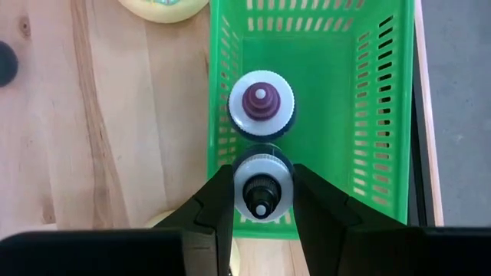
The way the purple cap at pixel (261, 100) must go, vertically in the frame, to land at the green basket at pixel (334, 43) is up.
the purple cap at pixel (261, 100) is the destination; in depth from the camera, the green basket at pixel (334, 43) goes closer
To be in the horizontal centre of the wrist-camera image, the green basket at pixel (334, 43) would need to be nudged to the left.
